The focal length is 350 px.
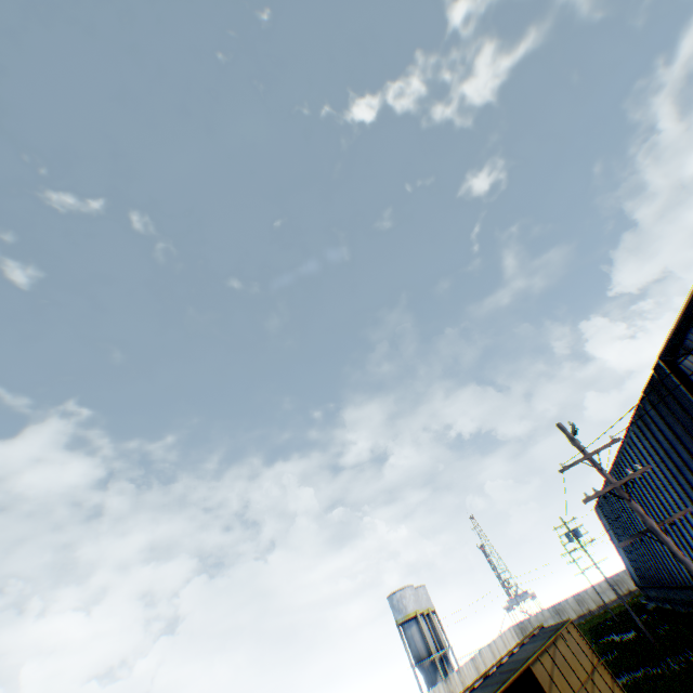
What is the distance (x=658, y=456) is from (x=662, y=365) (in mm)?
8983

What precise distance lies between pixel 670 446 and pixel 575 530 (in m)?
14.5

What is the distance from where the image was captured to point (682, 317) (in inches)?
723

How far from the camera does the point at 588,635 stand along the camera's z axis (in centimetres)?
4291

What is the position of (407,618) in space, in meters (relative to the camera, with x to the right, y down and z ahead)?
(8.04, 35.78, 45.53)

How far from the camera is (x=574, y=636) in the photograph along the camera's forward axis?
53.7 ft

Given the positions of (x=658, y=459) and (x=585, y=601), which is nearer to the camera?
(x=658, y=459)

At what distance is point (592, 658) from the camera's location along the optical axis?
15844 mm

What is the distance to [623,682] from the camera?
21062 millimetres

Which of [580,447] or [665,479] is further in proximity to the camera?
[665,479]

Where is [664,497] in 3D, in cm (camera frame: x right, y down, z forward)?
(2239, 1064, 2441)

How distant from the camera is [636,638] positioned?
30547mm

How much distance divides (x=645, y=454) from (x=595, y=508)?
35.3 metres

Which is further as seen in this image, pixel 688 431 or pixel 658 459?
pixel 658 459

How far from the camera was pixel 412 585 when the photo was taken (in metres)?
48.5

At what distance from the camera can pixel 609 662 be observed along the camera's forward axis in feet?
90.1

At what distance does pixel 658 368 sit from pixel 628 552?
38.8 m

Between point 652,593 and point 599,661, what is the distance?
37.3 meters

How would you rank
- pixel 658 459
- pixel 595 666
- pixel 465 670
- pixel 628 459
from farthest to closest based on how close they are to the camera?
1. pixel 465 670
2. pixel 628 459
3. pixel 658 459
4. pixel 595 666

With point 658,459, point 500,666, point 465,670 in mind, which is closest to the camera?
point 500,666

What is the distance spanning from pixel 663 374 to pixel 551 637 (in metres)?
13.7

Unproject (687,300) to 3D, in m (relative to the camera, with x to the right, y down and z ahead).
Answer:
(18.04, -2.44, 18.36)

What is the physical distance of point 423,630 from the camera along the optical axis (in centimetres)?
4447
